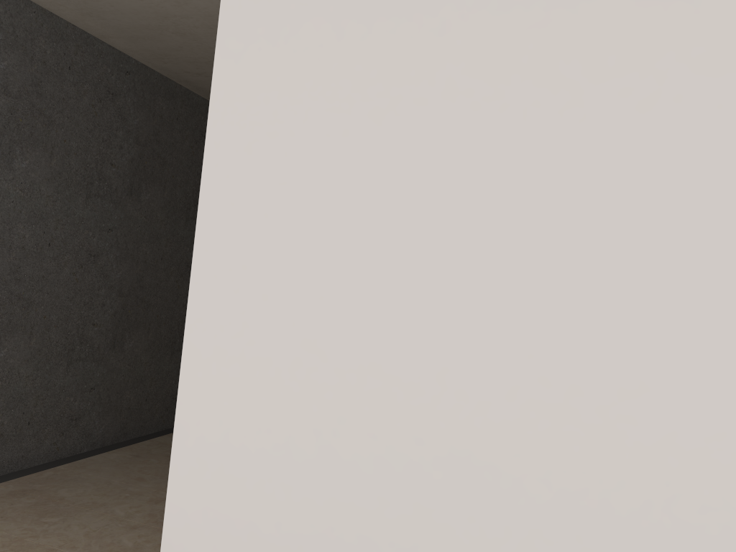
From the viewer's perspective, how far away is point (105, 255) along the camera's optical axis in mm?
3982

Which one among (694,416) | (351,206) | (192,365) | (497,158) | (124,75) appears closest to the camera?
(694,416)

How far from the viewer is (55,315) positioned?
365 cm

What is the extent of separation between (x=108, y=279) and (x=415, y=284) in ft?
9.89

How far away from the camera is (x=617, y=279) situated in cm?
143

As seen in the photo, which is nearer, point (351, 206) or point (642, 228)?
point (642, 228)

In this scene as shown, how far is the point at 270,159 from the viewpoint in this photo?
173 cm

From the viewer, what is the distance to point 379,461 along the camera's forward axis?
5.20 feet

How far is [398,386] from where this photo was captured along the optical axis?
1.58 m

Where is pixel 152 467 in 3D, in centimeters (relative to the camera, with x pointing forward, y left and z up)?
(379, 129, -114)

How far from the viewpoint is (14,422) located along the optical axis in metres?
3.45

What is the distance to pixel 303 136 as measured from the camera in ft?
5.58

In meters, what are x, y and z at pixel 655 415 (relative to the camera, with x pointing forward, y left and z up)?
(1.39, -0.63, -0.30)

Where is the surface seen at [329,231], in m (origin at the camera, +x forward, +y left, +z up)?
(1.66, 0.10, 0.12)

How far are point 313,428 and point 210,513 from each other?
0.39 meters

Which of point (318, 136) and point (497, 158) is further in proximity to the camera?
point (318, 136)

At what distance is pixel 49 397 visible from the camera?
3666mm

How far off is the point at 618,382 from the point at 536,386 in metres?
0.18

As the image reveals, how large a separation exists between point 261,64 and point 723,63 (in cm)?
113

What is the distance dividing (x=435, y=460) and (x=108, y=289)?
3.10 metres

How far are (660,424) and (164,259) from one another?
12.5 feet

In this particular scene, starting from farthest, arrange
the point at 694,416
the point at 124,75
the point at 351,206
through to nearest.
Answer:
1. the point at 124,75
2. the point at 351,206
3. the point at 694,416

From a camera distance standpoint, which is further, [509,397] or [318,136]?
[318,136]
